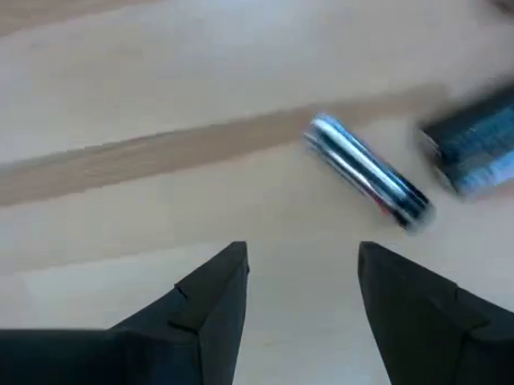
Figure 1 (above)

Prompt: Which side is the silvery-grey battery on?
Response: Right.

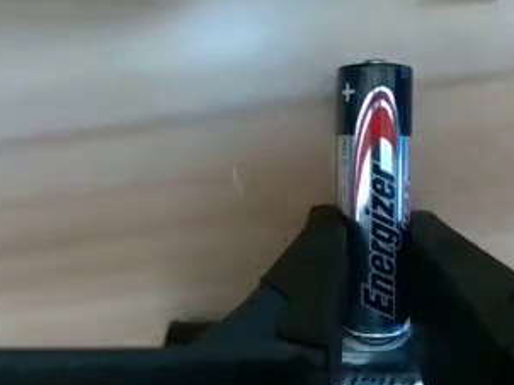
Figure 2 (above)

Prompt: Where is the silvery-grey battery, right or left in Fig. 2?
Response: Right.

